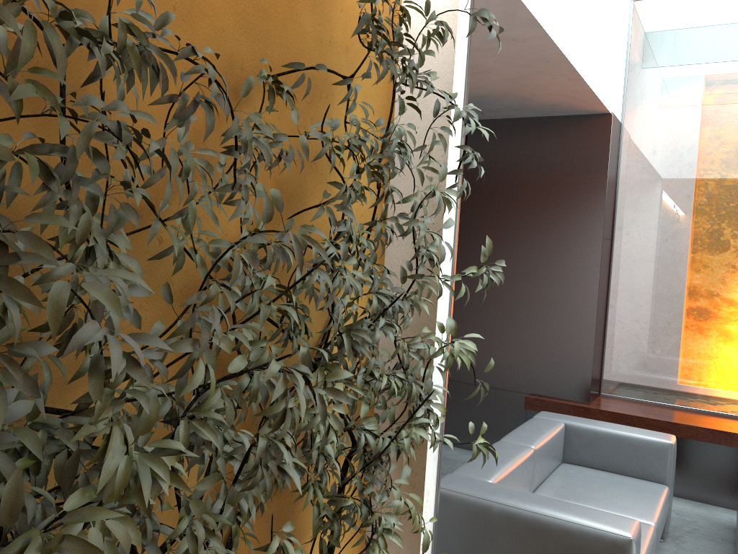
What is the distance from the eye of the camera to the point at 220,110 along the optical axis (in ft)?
5.76

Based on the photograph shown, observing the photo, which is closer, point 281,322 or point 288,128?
point 281,322

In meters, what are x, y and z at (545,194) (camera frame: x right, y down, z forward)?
(1.52, -0.71, 5.47)

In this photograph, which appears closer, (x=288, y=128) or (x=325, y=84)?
(x=288, y=128)

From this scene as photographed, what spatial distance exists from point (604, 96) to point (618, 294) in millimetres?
1741

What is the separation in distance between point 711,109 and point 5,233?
560cm

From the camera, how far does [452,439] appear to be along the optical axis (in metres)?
5.91

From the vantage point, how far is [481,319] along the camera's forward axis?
5766 mm

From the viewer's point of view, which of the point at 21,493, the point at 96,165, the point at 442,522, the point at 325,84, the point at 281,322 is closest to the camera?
the point at 21,493

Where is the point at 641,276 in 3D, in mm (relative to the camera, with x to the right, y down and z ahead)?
(2358, -3, 5539)

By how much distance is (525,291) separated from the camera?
5.56m

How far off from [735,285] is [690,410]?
3.59 feet

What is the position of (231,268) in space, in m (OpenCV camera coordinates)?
(-0.32, -0.02, 1.51)

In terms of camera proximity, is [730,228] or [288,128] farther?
[730,228]

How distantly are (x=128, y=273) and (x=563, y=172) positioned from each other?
4997mm

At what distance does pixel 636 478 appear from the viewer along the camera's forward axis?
13.7ft

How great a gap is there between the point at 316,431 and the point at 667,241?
4.56m

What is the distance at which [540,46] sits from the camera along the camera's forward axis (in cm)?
373

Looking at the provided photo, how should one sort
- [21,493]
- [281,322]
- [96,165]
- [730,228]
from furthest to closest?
[730,228] → [281,322] → [96,165] → [21,493]

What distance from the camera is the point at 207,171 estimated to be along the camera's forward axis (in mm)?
1398

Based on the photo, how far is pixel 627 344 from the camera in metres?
5.59

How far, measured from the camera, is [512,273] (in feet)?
18.4

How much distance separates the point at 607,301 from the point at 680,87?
190 cm
